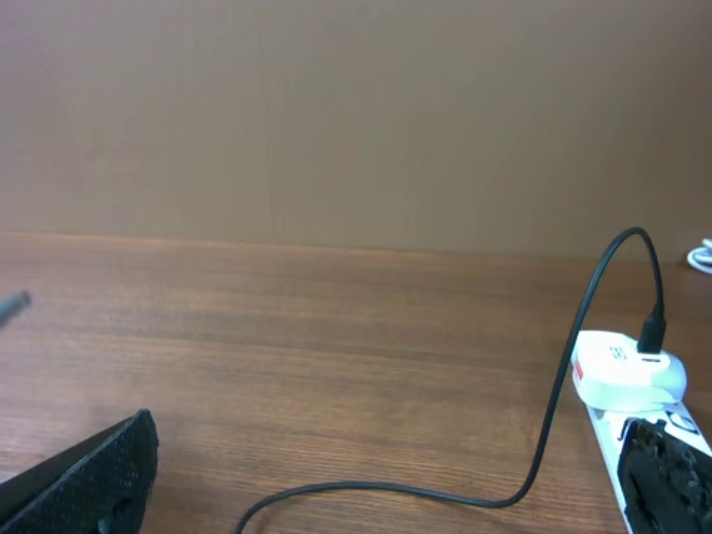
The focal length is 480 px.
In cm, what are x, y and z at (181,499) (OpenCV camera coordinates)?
(-10.6, 14.3, 30.3)

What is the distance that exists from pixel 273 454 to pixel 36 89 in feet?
1.889

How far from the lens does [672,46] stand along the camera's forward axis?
48.7cm

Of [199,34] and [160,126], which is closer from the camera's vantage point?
[199,34]

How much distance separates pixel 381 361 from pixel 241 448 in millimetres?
139

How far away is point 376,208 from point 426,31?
215 mm

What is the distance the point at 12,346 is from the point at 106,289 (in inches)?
4.41

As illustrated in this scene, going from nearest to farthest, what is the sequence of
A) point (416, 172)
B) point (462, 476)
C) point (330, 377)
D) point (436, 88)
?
point (462, 476)
point (330, 377)
point (436, 88)
point (416, 172)

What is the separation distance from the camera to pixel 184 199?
0.663 meters

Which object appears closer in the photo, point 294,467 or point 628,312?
point 294,467

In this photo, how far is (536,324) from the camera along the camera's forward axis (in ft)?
1.539

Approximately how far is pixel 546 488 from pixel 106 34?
2.144 ft

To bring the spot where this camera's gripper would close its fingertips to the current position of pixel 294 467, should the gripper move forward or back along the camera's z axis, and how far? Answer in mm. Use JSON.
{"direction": "forward", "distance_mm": 226}

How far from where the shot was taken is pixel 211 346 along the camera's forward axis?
0.452 meters

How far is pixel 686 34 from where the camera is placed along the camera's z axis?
0.480 metres

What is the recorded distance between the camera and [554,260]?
1.972 ft

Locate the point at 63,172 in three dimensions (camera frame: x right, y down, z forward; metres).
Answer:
(-0.395, -0.128, 0.676)

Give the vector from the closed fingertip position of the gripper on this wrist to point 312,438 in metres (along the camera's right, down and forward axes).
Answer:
(-0.037, 0.087, 0.249)

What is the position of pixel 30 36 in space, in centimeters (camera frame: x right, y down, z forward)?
(-38.9, -27.7, 60.1)

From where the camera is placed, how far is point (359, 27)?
1.747 feet

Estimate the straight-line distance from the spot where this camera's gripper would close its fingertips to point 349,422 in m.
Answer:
0.275

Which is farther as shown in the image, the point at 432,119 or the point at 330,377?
the point at 432,119

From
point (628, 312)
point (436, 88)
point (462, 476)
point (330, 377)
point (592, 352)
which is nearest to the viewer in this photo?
point (462, 476)

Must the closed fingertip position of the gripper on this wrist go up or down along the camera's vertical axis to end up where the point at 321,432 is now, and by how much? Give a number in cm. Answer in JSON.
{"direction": "down", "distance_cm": 8.5}

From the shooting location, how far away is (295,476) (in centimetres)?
31.3

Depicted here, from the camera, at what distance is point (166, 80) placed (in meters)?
0.596

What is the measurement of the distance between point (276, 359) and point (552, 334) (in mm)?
261
